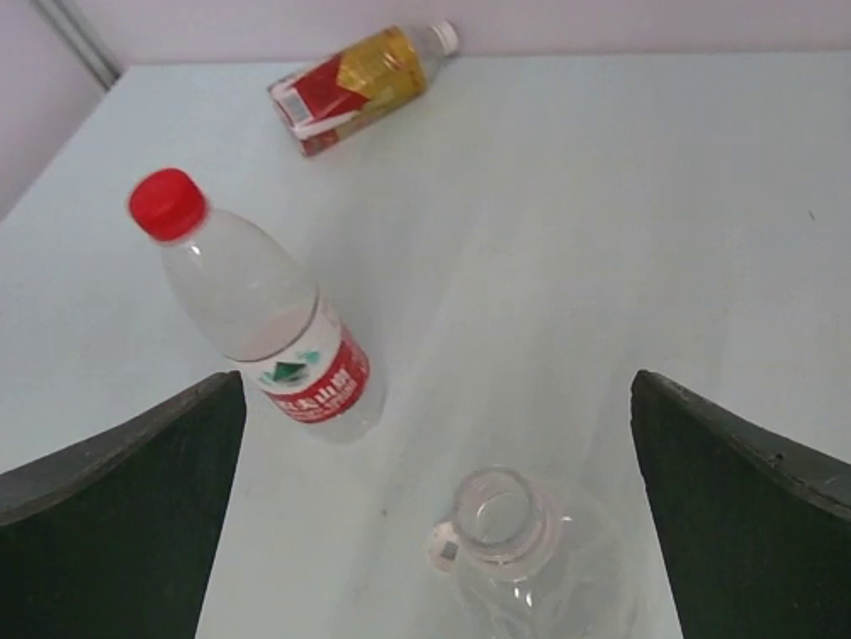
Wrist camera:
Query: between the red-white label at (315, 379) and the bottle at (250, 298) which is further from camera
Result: The red-white label.
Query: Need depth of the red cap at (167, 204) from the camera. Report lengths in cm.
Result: 29.3 cm.
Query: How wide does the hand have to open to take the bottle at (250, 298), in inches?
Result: 2.4 in.
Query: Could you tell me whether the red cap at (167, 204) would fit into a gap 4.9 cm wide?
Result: Yes.
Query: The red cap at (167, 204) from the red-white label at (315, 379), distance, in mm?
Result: 138 mm.
